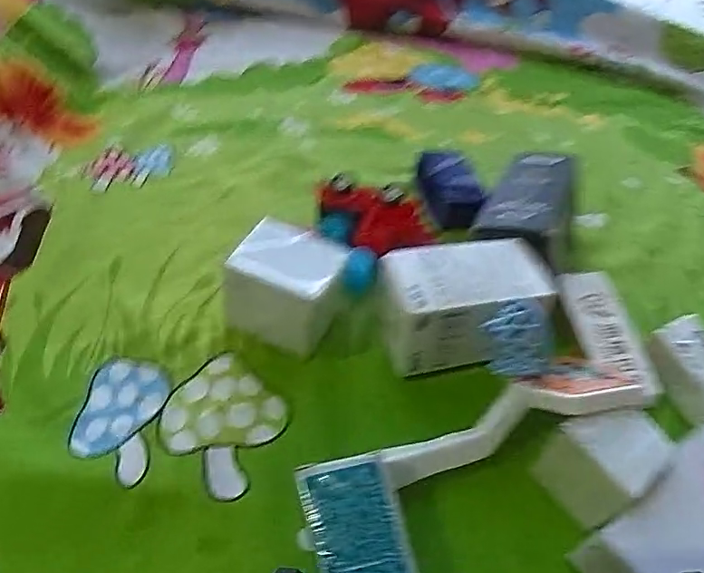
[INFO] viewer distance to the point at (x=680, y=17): 0.559 m.
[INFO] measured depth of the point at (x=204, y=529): 0.200 m.
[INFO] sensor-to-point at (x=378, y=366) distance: 0.253 m.
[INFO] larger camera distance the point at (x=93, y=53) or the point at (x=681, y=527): The point at (x=93, y=53).
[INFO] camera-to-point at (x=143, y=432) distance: 0.226 m.
